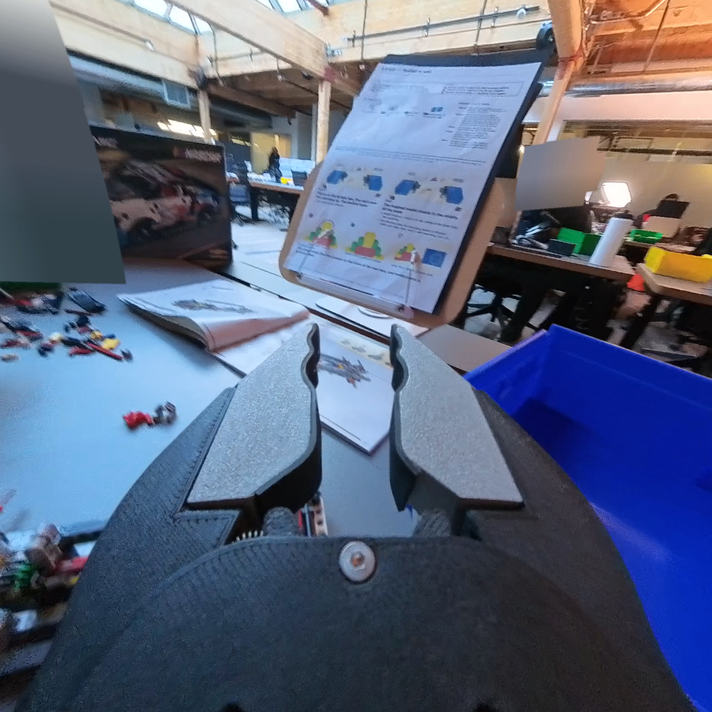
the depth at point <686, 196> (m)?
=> It's about 4.39 m away.
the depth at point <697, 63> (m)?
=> It's about 4.12 m away.
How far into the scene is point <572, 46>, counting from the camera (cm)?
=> The camera is 406 cm from point <572, 46>.
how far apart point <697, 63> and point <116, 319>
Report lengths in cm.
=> About 741 cm apart.
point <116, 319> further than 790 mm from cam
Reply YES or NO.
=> NO
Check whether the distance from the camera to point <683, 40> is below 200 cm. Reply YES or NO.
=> NO
